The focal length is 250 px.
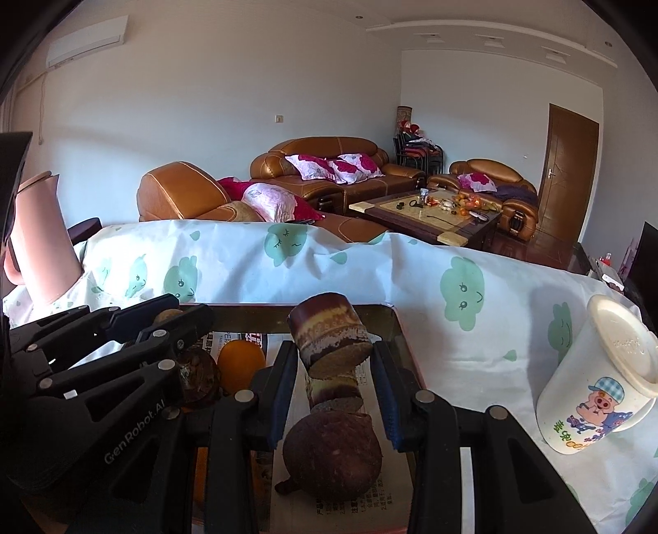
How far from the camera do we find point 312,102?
8.206ft

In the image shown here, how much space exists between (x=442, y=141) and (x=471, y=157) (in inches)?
22.00

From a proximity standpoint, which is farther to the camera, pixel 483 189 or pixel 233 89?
pixel 483 189

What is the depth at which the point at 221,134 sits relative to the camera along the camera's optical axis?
1985mm

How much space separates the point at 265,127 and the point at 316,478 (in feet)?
9.475

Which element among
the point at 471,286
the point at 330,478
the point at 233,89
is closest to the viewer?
the point at 330,478

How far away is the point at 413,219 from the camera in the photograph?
4.645 feet

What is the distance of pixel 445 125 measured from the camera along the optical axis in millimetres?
3241

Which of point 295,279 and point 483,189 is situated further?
point 483,189

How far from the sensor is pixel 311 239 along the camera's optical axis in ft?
0.793

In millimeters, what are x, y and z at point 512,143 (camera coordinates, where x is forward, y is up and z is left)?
(2639, 2104, -2724)

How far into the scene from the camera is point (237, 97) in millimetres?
1888

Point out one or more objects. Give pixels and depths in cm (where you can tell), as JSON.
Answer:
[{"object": "dark purple round root", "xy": [333, 448], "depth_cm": 9.1}, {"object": "striped brown cane segment", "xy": [329, 333], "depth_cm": 10.5}, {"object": "pink kettle", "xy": [37, 242]}, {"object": "white cartoon mug", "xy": [596, 386]}]

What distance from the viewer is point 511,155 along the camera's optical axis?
2.737m

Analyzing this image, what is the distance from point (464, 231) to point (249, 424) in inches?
59.92

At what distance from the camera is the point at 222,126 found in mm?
1947

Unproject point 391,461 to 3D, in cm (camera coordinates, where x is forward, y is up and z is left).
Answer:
(12.0, -10.6, -3.5)

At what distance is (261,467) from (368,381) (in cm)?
9.8
